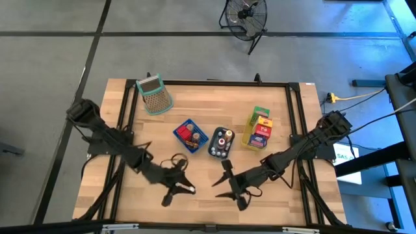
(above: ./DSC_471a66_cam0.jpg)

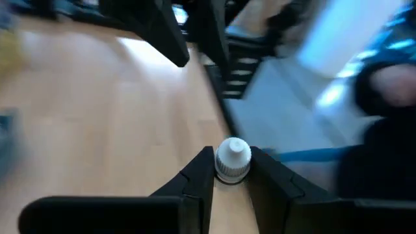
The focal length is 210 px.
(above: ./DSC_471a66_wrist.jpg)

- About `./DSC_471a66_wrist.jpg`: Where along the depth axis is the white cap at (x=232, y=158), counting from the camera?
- ~8.6 cm
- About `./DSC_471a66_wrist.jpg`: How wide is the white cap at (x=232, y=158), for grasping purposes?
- ~1.5 cm
